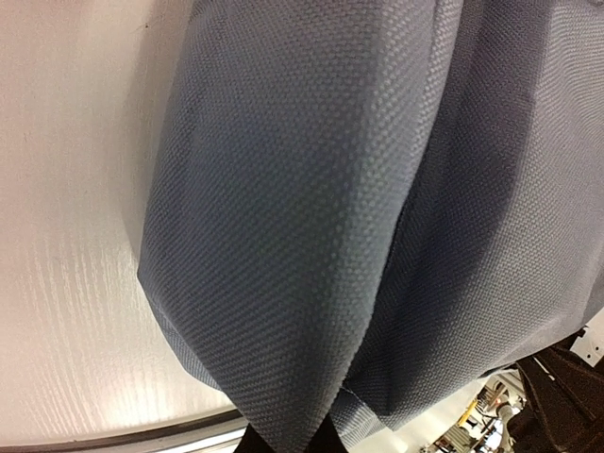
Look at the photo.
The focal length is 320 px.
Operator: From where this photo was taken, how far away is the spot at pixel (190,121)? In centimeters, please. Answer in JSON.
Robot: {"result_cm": 8.3}
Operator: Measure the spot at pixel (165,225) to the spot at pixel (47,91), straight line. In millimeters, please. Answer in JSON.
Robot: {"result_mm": 64}
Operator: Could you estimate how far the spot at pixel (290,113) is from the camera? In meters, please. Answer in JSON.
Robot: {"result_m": 0.062}
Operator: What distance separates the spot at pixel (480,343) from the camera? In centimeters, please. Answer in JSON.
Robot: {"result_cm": 7.9}
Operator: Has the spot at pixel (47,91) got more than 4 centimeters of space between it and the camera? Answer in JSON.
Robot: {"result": true}
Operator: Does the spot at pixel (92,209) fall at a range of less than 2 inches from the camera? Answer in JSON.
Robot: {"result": false}
